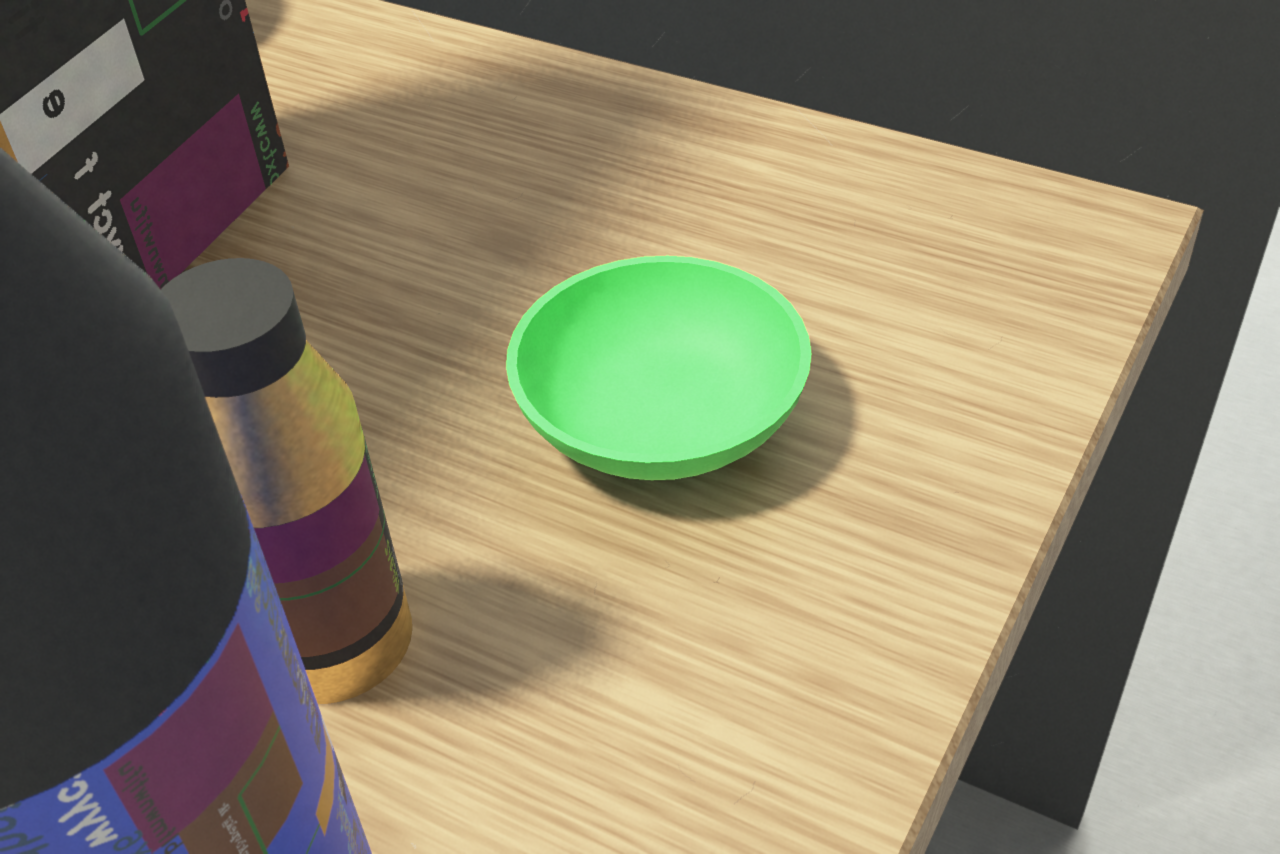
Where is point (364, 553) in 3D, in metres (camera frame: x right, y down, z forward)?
(-0.065, 0.030, 0.347)

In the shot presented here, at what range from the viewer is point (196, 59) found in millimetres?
478

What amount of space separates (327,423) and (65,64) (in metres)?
0.178

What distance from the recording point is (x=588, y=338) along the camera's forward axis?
0.451 metres

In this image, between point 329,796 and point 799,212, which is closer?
point 329,796

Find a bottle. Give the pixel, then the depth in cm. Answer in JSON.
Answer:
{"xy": [298, 472], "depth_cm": 31.7}

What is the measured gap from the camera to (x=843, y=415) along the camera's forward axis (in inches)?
17.17

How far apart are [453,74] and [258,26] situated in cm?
9.7

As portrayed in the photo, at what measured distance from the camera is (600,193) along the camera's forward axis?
520 mm

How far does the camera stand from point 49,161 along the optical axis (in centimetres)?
43.0

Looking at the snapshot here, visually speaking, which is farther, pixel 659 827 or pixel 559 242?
pixel 559 242

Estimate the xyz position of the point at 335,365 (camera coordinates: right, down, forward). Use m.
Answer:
(-0.097, -0.020, 0.463)

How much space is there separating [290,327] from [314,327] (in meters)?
0.175

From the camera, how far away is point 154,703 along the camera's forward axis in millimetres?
191

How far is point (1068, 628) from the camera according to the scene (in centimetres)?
115.3

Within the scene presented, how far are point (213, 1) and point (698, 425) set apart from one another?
21.5 centimetres

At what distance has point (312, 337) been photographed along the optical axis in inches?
18.62

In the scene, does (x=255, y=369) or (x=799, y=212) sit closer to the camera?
(x=255, y=369)
